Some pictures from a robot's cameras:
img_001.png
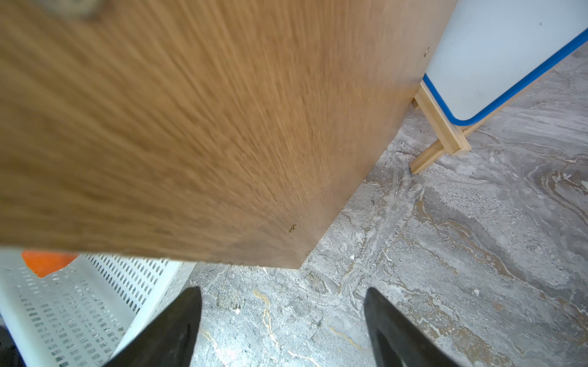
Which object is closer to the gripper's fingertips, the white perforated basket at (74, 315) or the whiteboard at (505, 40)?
The whiteboard
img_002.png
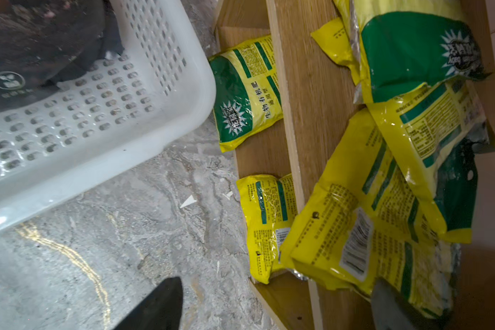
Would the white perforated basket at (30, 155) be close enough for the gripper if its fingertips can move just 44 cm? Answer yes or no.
Yes
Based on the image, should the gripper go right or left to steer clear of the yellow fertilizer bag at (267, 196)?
Right
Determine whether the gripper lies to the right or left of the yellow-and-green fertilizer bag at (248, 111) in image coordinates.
Right
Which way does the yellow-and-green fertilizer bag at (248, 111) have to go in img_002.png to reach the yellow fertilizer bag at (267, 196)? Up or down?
Down
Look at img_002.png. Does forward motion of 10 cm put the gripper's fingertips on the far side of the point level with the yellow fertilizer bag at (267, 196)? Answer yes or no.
No
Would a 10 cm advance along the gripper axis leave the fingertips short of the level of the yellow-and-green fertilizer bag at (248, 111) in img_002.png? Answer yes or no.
Yes
